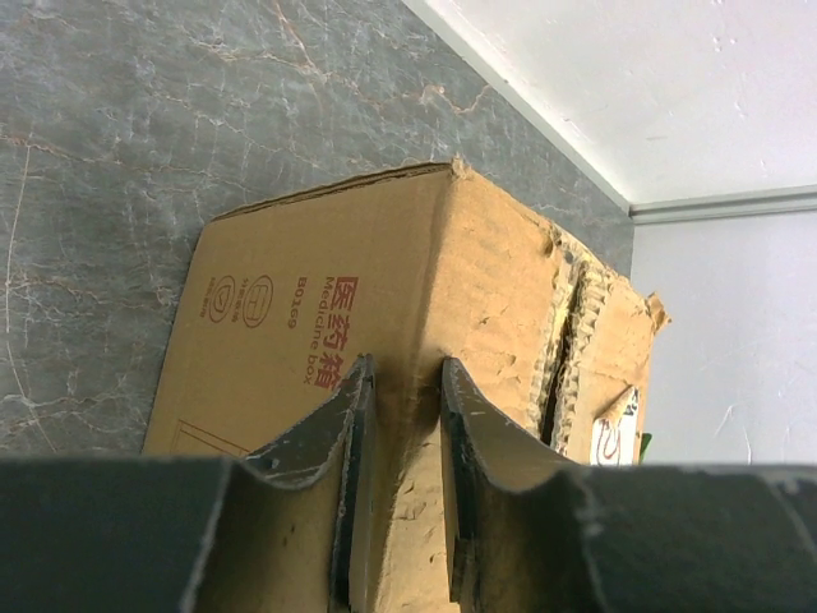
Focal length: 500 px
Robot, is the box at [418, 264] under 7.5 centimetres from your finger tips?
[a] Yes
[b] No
a

